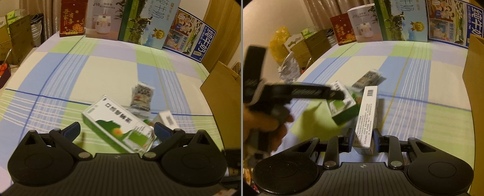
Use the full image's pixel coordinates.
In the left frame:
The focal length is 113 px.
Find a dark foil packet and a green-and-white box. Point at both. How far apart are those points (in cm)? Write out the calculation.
Dark foil packet: pixel (142, 96), depth ≈ 22.0 cm
Green-and-white box: pixel (118, 125), depth ≈ 16.3 cm
Gap across the image ≈ 6.3 cm
Depth gap = 22.0 − 16.3 = 5.7 cm
Total distance = √(gap across the image² + depth gap²) = √(6.3² + 5.7²) = 8.5 cm
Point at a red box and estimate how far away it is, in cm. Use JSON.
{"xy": [72, 18], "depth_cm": 33.7}
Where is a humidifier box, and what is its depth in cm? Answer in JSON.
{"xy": [104, 19], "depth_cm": 35.2}
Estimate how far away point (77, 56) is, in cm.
30.8
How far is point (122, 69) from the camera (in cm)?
30.3
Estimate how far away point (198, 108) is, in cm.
26.3
